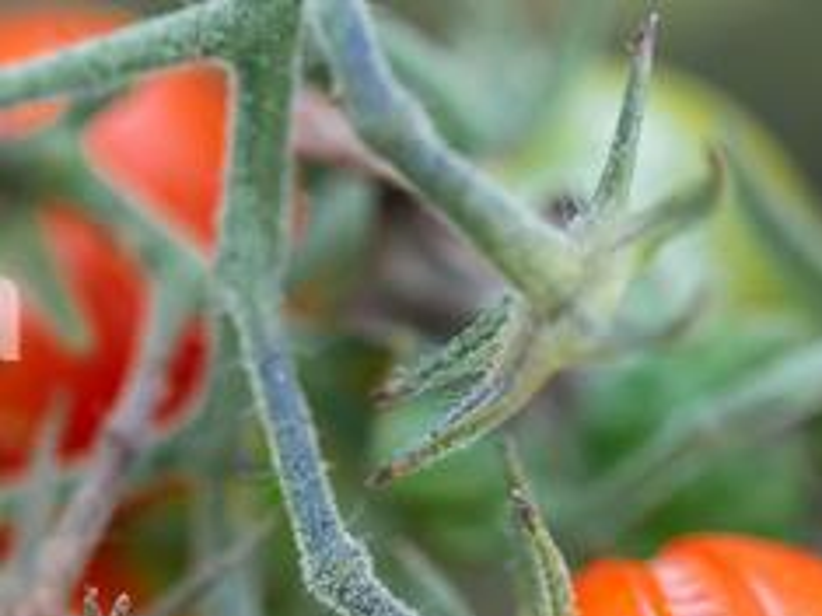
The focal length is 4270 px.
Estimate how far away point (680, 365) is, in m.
0.307
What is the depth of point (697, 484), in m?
0.305
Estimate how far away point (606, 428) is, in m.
0.310
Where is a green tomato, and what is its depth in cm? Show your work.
Location: (669, 173)
Opposite edges: (561, 99), (792, 302)
Span in pixels = √((792 - 561)² + (302 - 99)²) = 308 px
Physical span ≈ 2.4 cm
Depth = focal length × physical span / span in pixels = 4270 × 2.4 / 308 = 33.3 cm
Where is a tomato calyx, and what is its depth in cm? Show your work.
Location: (550, 295)
Opposite edges: (383, 484), (655, 22)
Span in pixels = √((655 - 383)² + (484 - 22)²) = 536 px
Physical span ≈ 3.0 cm
Depth = focal length × physical span / span in pixels = 4270 × 3.0 / 536 = 23.9 cm
